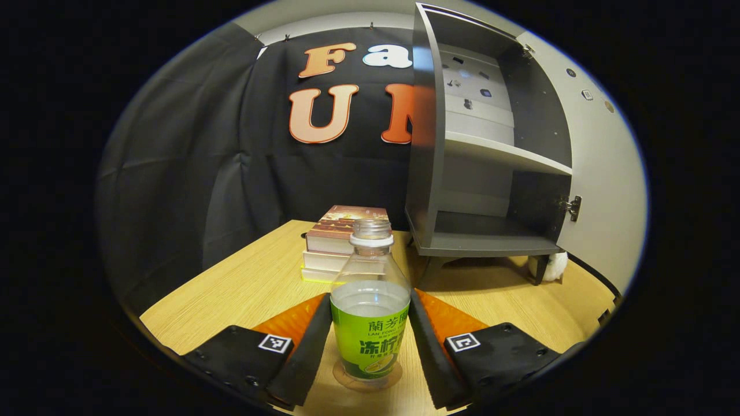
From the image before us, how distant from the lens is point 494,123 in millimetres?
442

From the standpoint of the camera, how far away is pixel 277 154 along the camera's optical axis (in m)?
0.735

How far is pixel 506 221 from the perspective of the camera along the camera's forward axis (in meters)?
0.444

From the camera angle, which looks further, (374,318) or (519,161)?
(519,161)

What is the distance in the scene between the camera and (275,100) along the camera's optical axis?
2.147 feet

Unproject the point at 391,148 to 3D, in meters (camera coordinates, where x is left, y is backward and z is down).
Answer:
(-0.086, -0.656, -0.262)

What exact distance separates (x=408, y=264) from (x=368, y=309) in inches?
15.07

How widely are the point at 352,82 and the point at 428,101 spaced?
52.3 centimetres

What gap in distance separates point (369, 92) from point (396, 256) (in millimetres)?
696

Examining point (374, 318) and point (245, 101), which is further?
point (245, 101)

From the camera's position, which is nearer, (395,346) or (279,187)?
(395,346)

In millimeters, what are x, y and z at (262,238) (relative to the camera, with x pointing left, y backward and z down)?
(358, -542, 107)

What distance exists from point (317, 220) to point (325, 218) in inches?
14.75

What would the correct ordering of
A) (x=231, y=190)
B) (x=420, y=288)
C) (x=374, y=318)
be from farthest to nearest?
1. (x=231, y=190)
2. (x=420, y=288)
3. (x=374, y=318)

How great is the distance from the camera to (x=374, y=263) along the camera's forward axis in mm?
121

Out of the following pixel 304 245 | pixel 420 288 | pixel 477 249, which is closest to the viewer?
pixel 477 249

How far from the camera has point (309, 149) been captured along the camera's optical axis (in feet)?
2.315

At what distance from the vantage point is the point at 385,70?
564mm

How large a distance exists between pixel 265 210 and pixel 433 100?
855 millimetres

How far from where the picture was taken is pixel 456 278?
37.2 centimetres

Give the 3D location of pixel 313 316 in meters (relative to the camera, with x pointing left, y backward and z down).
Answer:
(0.037, -0.099, 0.080)

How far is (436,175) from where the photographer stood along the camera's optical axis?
25.4 cm

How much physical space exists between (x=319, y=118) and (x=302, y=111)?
0.337 ft
